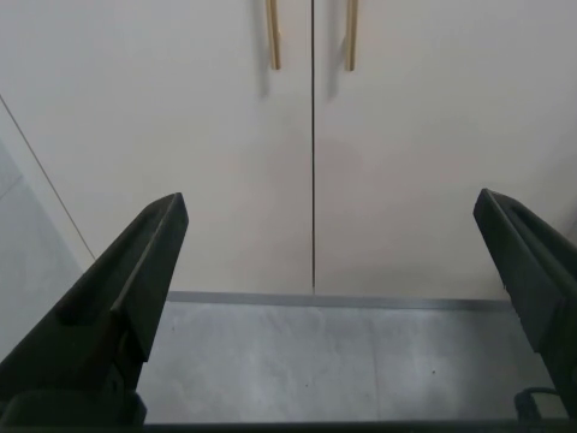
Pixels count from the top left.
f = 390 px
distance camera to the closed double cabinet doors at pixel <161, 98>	0.515 meters
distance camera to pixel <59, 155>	0.583 meters
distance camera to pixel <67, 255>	0.722 meters
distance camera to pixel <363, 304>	0.903 meters
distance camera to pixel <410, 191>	0.599 meters
